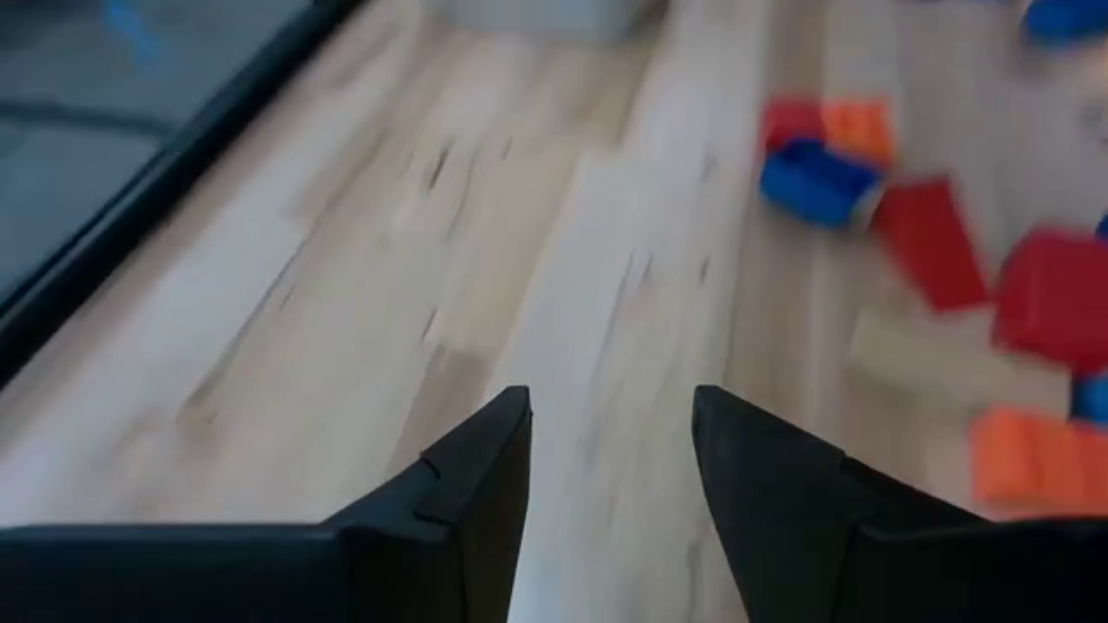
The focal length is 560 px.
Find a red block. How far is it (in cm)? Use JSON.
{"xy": [918, 225], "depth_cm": 25.5}
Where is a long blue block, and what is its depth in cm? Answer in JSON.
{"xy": [814, 182], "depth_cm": 26.9}
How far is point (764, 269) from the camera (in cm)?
27.0
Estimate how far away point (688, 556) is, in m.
0.199
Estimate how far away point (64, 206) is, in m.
0.369
